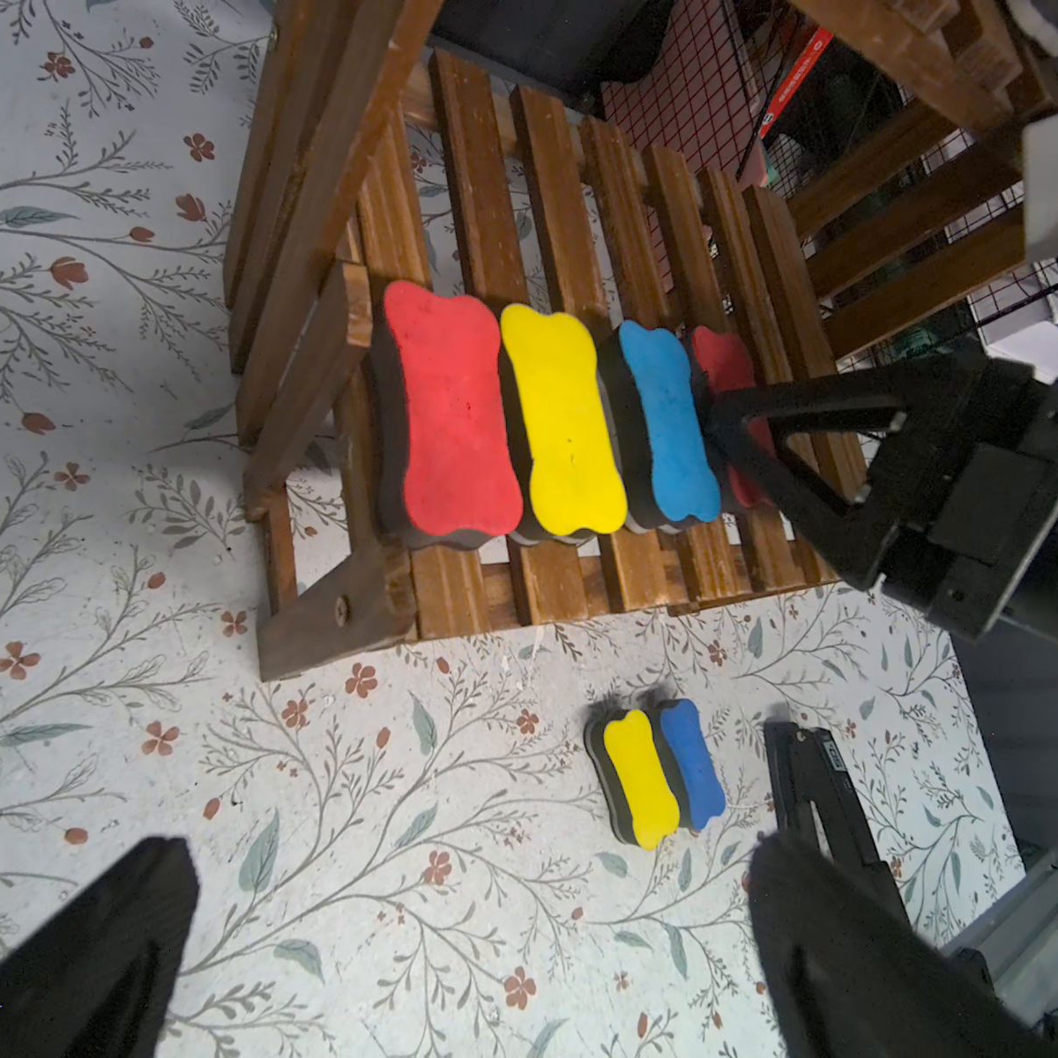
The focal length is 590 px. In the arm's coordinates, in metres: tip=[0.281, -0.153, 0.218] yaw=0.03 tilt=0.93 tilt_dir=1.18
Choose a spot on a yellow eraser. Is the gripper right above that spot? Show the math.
Yellow eraser: pixel (577, 497)
Where the gripper would land: (244, 803)
Error right in the picture ≈ 0.059 m
Error up in the picture ≈ 0.084 m
Picture right, in the arm's axes = (cos(yaw), sin(yaw)) = (cos(0.03), sin(0.03)) = (1.000, 0.030)
Picture up, in the arm's axes = (-sin(yaw), cos(yaw)) = (-0.030, 1.000)
Move = error right * picture right + error up * picture up = 0.059 * (1.000, 0.030) + 0.084 * (-0.030, 1.000) = (0.056, 0.086) m
Goal = tip + move = (0.281, -0.153) + (0.056, 0.086) = (0.337, -0.067) m
Distance to move = sqrt(0.056^2 + 0.086^2) = 0.103 m
Lined up (within 0.02 m)? 0.103 >= 0.02, so no
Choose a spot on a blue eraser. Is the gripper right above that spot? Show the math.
Blue eraser: pixel (683, 747)
Where the gripper would land: (244, 803)
Error right in the picture ≈ 0.254 m
Error up in the picture ≈ 0.022 m
Picture right, in the arm's axes = (cos(yaw), sin(yaw)) = (cos(0.03), sin(0.03)) = (1.000, 0.030)
Picture up, in the arm's axes = (-sin(yaw), cos(yaw)) = (-0.030, 1.000)
Move = error right * picture right + error up * picture up = 0.254 * (1.000, 0.030) + 0.022 * (-0.030, 1.000) = (0.253, 0.030) m
Goal = tip + move = (0.281, -0.153) + (0.253, 0.030) = (0.534, -0.123) m
Distance to move = sqrt(0.253^2 + 0.030^2) = 0.255 m
Lined up (within 0.02 m)? 0.255 >= 0.02, so no
